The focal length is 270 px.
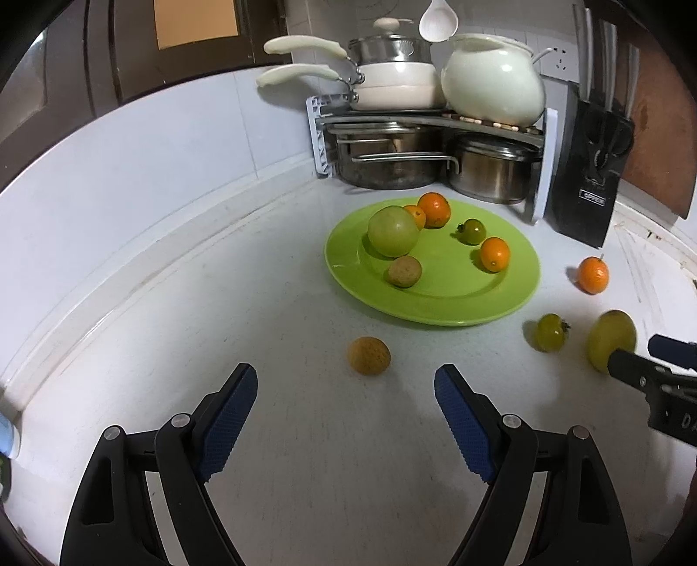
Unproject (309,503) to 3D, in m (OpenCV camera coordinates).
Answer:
(-0.020, 0.117, 0.117)

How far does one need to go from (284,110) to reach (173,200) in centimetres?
24.8

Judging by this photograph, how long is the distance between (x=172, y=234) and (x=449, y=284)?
1.186 feet

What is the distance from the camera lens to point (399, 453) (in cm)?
13.5

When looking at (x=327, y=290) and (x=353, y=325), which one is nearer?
(x=353, y=325)

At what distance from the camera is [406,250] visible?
0.827ft

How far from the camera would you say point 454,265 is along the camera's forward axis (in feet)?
0.81

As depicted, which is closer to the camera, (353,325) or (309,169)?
(353,325)

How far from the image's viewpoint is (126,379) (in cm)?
18.7

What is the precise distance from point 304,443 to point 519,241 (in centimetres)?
28.3

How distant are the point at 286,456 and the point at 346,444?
0.04 metres

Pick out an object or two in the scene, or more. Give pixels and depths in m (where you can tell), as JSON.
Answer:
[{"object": "green tomato", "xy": [549, 331], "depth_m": 0.155}, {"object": "green apple", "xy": [392, 230], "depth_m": 0.239}, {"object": "large yellow-green fruit", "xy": [610, 337]}, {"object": "pot rack", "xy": [434, 121], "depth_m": 0.295}, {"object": "green plate", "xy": [435, 301], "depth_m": 0.205}, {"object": "orange", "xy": [592, 274]}]

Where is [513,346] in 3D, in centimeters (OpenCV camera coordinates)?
(13.0, 3.9, 17.6)

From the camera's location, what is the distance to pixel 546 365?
0.16 m

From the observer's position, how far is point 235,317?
0.24m

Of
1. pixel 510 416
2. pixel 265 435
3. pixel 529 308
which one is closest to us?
pixel 510 416

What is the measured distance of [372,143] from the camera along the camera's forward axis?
35.8 cm

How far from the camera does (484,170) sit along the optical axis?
33.3 cm
